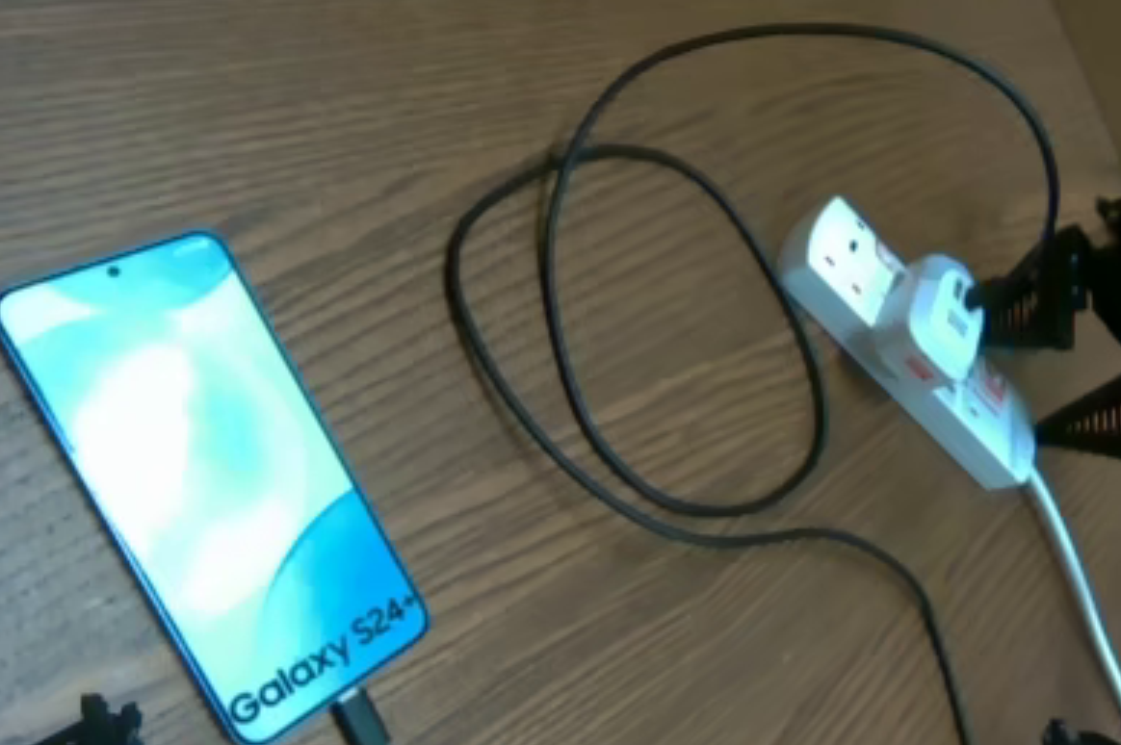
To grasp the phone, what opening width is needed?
7.3 centimeters
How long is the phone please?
15.6 centimeters
